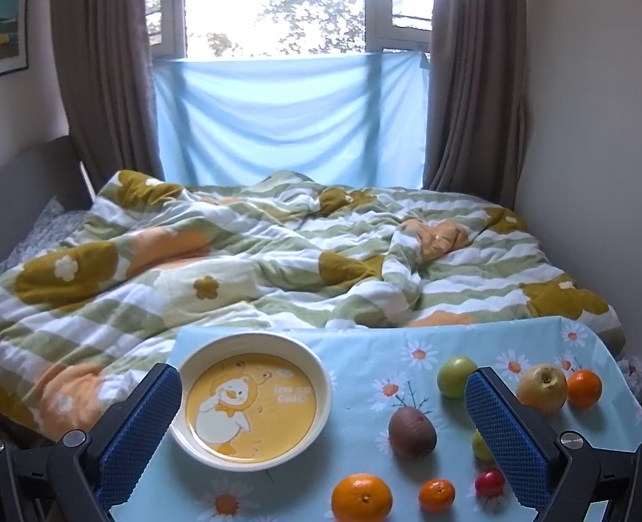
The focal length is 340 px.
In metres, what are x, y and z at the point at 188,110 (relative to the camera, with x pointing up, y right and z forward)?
(0.732, -0.641, 1.437)

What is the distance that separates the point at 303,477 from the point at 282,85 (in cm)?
152.5

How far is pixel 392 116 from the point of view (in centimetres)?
149.3

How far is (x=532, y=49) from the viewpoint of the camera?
1.014 meters

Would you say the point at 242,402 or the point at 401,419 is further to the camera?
the point at 242,402

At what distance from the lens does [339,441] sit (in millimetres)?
345

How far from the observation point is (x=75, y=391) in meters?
0.571

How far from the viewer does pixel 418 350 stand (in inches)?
18.00

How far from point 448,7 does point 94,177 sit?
1.780 meters

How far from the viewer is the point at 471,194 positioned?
1.502 meters

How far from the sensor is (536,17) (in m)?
0.912

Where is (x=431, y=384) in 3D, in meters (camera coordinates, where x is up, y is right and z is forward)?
(-0.162, 0.146, 0.407)

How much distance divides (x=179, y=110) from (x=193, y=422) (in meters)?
1.523

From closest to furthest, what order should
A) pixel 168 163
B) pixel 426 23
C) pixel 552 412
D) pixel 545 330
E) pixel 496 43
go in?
1. pixel 552 412
2. pixel 545 330
3. pixel 496 43
4. pixel 426 23
5. pixel 168 163

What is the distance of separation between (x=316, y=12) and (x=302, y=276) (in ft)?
4.080

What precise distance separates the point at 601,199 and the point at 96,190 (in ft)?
7.024

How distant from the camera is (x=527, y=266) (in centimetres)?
88.1

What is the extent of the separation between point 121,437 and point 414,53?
5.513 feet

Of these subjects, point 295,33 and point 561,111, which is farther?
point 295,33

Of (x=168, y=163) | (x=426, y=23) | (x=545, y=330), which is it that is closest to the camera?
(x=545, y=330)

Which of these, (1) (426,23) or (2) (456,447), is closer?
(2) (456,447)

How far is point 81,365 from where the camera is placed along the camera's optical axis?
62.6cm

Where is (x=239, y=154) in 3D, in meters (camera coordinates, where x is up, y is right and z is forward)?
(0.523, -0.401, 1.568)
